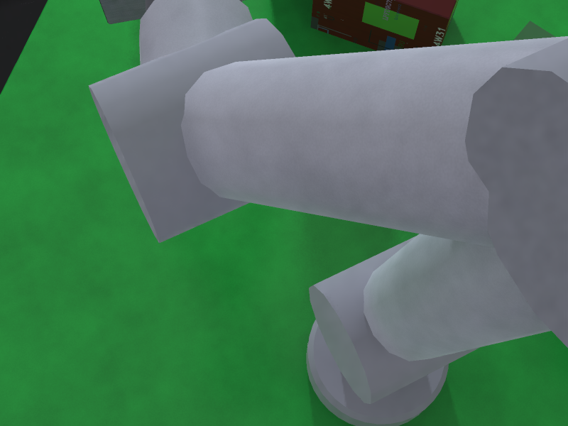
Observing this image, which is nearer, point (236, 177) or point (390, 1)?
point (236, 177)

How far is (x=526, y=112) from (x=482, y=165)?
0.03 metres

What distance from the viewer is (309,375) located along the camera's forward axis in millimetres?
609

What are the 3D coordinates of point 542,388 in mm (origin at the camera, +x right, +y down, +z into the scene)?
(203, 138, 619)

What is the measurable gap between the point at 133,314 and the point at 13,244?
0.394ft

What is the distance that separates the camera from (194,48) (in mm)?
364

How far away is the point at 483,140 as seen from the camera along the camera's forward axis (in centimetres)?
20.2

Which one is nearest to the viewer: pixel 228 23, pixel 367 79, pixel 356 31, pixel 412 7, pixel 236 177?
pixel 367 79

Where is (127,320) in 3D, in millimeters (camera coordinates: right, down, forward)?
(-126, 86, 633)

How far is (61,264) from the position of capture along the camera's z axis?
2.134 feet

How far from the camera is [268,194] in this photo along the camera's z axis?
0.31m

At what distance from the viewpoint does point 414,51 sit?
0.26 meters

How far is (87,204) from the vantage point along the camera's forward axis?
67.2cm

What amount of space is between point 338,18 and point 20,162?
311mm

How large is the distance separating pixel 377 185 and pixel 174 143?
0.12 meters

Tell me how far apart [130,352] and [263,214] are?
159 mm

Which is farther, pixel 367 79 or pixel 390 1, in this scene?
pixel 390 1

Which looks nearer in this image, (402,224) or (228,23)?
(402,224)

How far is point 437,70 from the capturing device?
0.23 metres

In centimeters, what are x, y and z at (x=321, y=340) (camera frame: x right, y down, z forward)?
(2.8, 9.6, 59.4)

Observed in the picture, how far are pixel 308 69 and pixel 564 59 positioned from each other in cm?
13.3

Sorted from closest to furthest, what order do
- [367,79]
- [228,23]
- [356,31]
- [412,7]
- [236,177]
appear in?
[367,79] → [236,177] → [228,23] → [412,7] → [356,31]

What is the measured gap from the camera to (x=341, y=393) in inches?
22.80
